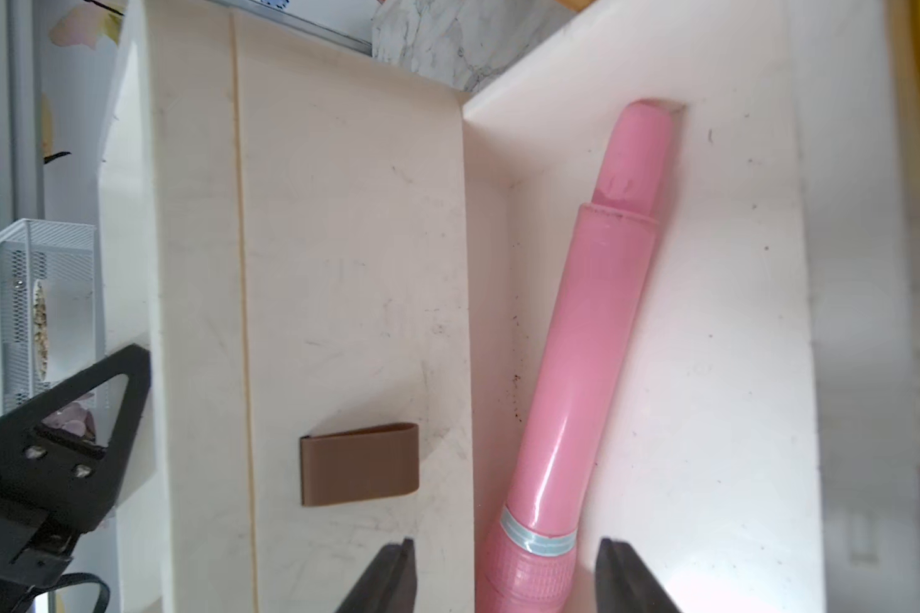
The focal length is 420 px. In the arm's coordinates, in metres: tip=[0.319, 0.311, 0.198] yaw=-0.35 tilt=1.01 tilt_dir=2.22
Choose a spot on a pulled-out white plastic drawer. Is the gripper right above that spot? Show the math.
Pulled-out white plastic drawer: at (728, 381)
Spot straight below the gripper: (727, 476)
Offset right in the image: about 0.002 m
Offset up in the image: about 0.034 m
Image right, in the arm's axes = (cos(yaw), sin(yaw)) = (cos(-0.35), sin(-0.35)) = (0.939, -0.343)
Image up, in the arm's axes = (-sin(yaw), cos(yaw)) = (0.343, 0.939)
Move = offset right * image right + offset up * image up = 0.002 * (0.939, -0.343) + 0.034 * (0.343, 0.939) = (0.014, 0.031) m
Target = tip + move = (0.319, 0.311) + (0.014, 0.031) = (0.333, 0.342) m
Distance to move = sqrt(0.014^2 + 0.031^2) = 0.034 m
Lined up (within 0.02 m)? 0.034 >= 0.02, so no
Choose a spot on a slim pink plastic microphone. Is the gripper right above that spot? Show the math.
Slim pink plastic microphone: at (584, 348)
Spot straight below the gripper: (727, 476)
Offset right in the image: about -0.042 m
Offset up in the image: about 0.044 m
Image right, in the arm's axes = (cos(yaw), sin(yaw)) = (cos(-0.35), sin(-0.35)) = (0.939, -0.343)
Image up, in the arm's axes = (-sin(yaw), cos(yaw)) = (0.343, 0.939)
Move = offset right * image right + offset up * image up = -0.042 * (0.939, -0.343) + 0.044 * (0.343, 0.939) = (-0.024, 0.056) m
Target = tip + move = (0.319, 0.311) + (-0.024, 0.056) = (0.295, 0.367) m
Distance to move = sqrt((-0.024)^2 + 0.056^2) = 0.061 m
Lined up (within 0.02 m)? 0.061 >= 0.02, so no
